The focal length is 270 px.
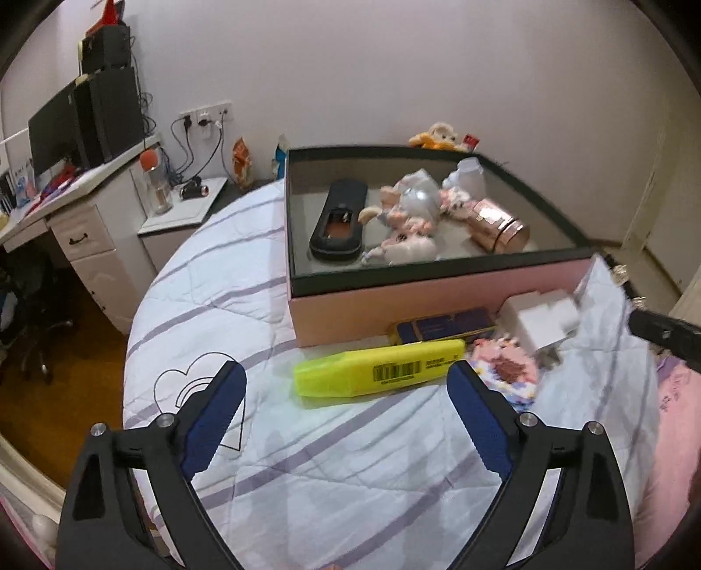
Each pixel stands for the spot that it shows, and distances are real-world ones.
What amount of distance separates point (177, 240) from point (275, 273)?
868mm

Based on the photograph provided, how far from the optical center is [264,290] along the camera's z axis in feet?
0.670

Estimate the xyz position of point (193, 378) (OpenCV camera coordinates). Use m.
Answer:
(-0.097, 0.057, 0.147)

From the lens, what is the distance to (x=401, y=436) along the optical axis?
12.9 centimetres

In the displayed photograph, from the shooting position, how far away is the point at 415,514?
0.317ft

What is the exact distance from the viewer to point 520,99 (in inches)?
35.51

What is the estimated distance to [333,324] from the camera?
0.162m

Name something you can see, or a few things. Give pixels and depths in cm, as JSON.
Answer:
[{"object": "pink box", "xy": [438, 292], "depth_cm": 16.1}, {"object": "quilt", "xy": [333, 461], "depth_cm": 11.9}, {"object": "dark oblong case", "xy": [338, 222], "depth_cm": 25.6}]

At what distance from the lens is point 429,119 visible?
1.012m

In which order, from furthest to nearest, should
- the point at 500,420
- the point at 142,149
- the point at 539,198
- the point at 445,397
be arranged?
the point at 142,149 > the point at 539,198 > the point at 445,397 > the point at 500,420

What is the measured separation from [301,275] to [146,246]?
1.049 meters

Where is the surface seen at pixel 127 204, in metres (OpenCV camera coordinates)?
(-0.795, -0.310, 0.717)

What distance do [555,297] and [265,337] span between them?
242mm

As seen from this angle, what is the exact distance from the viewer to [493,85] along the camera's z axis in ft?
2.852

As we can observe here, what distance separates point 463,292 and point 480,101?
1310mm

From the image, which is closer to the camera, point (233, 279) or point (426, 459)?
point (426, 459)

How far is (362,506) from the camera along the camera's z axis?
0.332 feet

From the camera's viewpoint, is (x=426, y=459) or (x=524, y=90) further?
(x=524, y=90)
